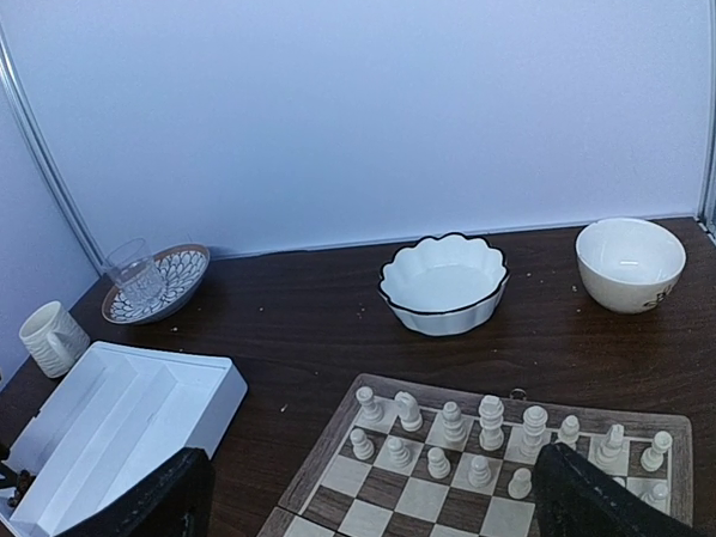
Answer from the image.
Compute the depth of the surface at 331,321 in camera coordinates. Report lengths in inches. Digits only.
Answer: 18.7
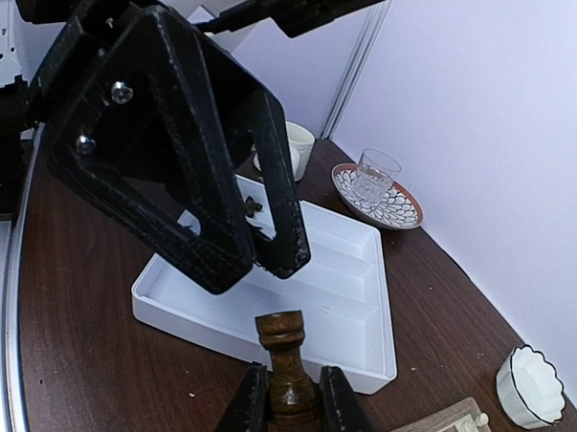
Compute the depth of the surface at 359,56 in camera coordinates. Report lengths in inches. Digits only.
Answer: 30.9
